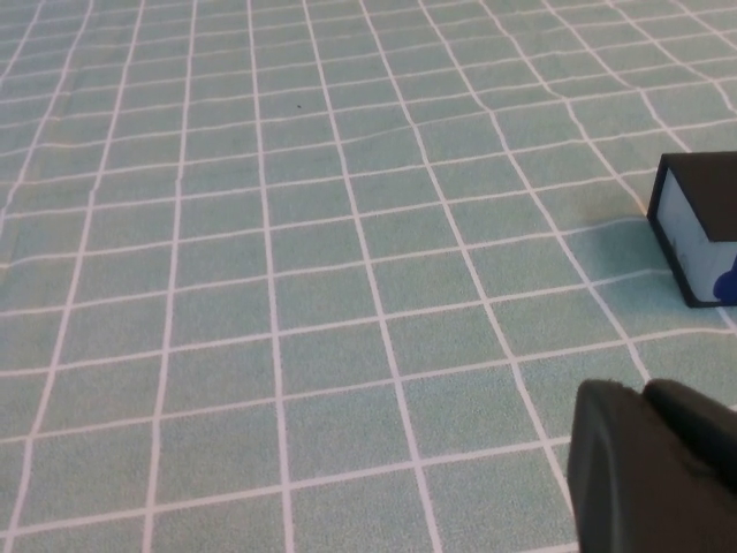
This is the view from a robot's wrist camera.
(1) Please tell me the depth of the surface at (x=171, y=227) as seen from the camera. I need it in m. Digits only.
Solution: 0.371
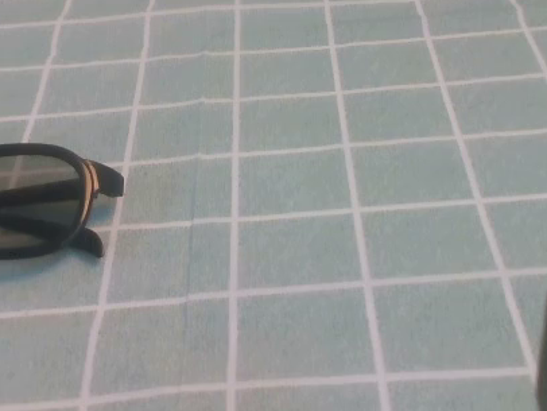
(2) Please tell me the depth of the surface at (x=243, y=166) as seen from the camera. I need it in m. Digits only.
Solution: 0.374
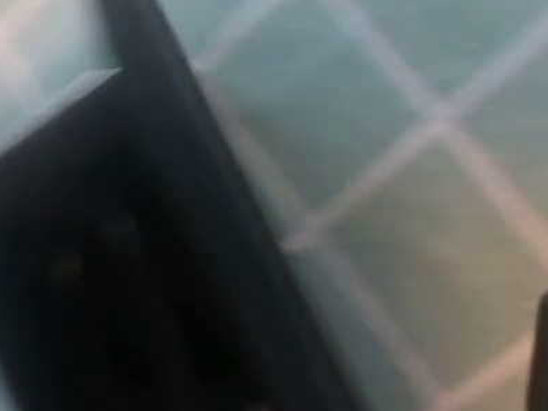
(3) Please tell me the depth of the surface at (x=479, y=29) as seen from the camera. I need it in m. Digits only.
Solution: 0.197
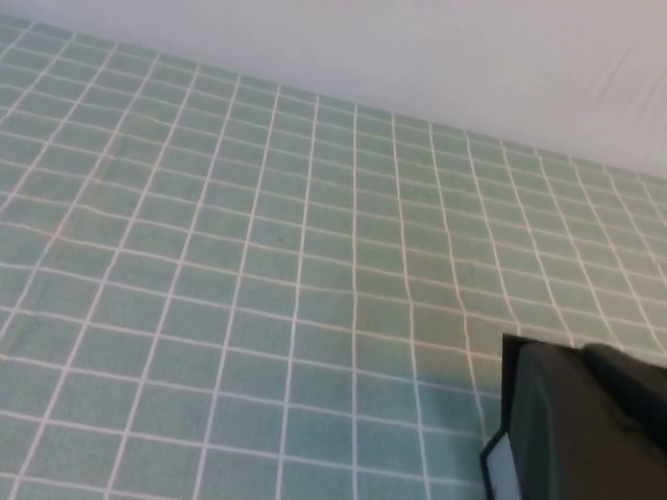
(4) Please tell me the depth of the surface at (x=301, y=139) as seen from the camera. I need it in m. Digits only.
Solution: 0.677
